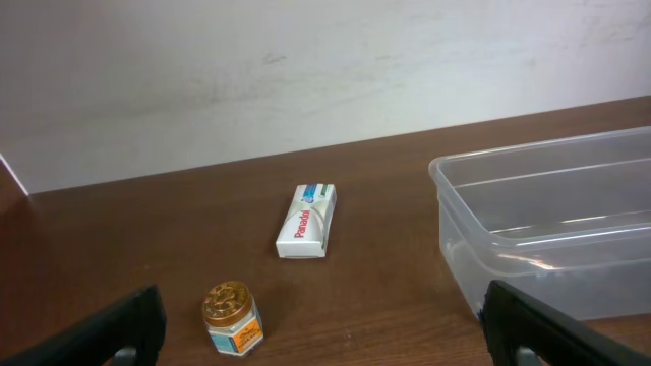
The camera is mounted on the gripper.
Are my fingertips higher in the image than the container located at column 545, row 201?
No.
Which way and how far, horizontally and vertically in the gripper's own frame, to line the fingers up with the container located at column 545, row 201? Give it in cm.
The in-plane displacement from the gripper axis to the container located at column 545, row 201 amounts to 22.8 cm to the right and 9.5 cm down.
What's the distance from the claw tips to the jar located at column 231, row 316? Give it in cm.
The jar located at column 231, row 316 is 18.1 cm away.
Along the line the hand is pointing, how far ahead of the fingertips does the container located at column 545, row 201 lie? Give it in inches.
Close to 9.0 in.
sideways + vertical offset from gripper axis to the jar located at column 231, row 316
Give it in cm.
To line the gripper up with the jar located at column 231, row 316 in its own frame, it should move 7.1 cm to the left and 12.7 cm down.
